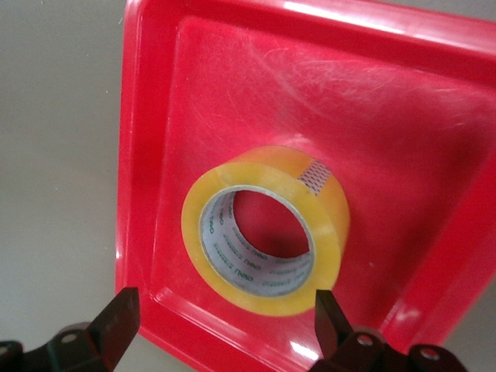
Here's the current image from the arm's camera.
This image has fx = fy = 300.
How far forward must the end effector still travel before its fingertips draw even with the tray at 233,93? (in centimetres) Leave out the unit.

6.9

